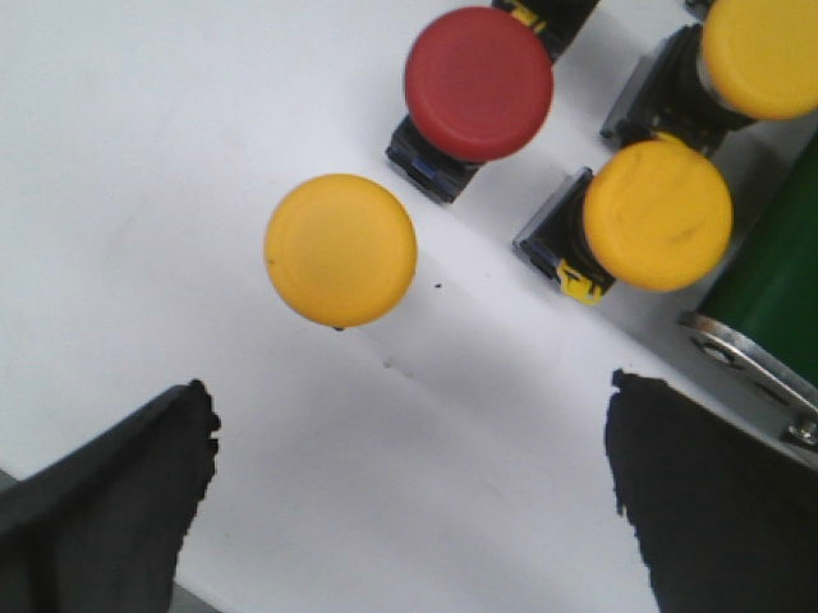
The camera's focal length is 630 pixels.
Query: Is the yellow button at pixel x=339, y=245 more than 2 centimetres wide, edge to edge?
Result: Yes
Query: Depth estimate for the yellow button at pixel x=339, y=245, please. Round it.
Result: From where the picture was taken, the yellow button at pixel x=339, y=245 is about 15 centimetres away.
